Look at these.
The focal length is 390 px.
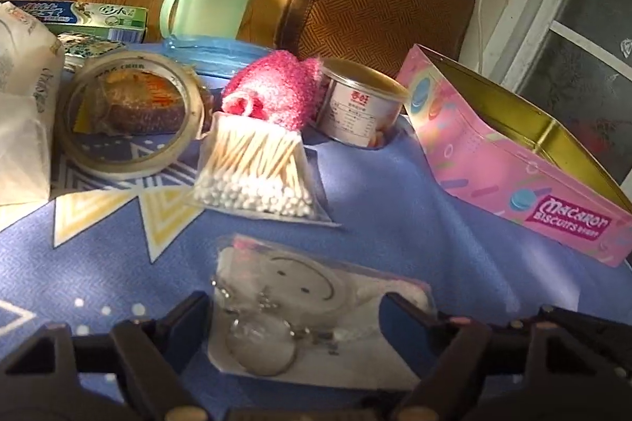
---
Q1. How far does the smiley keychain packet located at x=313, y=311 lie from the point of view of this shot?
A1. Around 16.0 cm

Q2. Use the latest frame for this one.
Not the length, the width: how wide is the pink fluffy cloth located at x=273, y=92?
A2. Around 6.3 cm

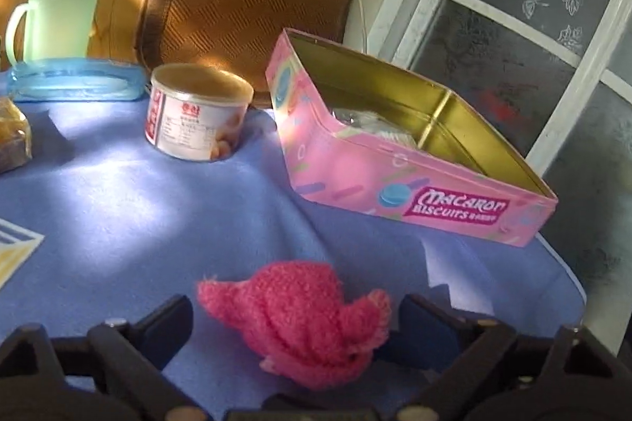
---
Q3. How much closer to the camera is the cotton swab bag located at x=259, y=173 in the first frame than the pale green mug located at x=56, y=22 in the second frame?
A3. 9.0 cm

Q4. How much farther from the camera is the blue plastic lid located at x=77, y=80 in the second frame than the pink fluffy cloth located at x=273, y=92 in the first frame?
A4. 5.5 cm

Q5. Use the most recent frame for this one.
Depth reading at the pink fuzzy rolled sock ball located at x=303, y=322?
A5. Around 15.9 cm

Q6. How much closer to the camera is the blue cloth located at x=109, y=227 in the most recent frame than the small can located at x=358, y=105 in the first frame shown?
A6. 9.8 cm

